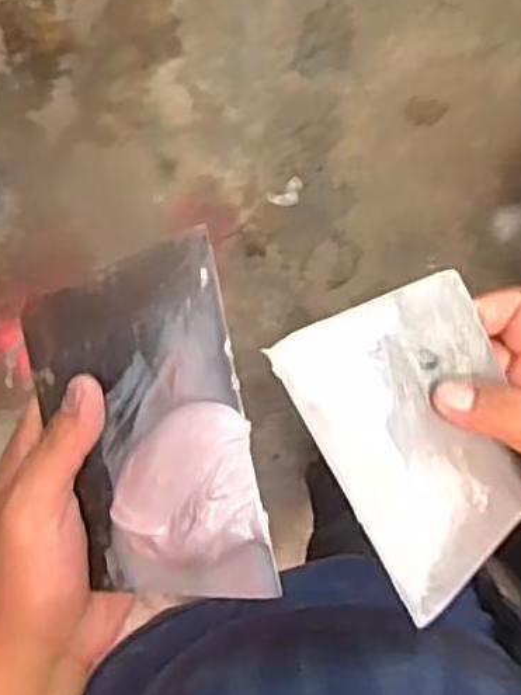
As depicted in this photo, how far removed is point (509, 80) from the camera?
1.639 m

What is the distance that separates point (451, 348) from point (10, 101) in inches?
54.38

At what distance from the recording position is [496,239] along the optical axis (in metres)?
1.543

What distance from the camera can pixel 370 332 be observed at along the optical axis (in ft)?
1.251

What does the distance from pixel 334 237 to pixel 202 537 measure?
1.274m

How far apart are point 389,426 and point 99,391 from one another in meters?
0.129

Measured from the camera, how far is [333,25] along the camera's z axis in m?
1.615

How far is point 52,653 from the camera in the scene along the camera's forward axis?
350 millimetres

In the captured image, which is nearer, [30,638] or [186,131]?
[30,638]

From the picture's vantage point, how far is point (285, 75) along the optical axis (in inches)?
62.63

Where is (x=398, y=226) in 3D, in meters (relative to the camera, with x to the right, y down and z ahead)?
(0.234, -0.205, 1.548)

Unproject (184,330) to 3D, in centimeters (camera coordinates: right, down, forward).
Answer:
(-3.0, -0.6, 33.5)

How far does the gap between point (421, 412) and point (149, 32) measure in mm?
1377

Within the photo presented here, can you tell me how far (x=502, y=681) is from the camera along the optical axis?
437 mm

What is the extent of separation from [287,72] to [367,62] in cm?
14.4

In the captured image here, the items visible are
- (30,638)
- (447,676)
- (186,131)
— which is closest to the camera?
(30,638)

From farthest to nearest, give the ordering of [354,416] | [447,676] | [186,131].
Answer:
1. [186,131]
2. [447,676]
3. [354,416]

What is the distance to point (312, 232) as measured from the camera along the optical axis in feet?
5.139

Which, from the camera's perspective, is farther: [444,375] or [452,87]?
[452,87]

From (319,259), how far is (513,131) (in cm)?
43.2

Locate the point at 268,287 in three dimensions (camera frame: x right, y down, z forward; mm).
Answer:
(13, -105, 1562)

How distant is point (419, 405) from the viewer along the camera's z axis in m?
0.391
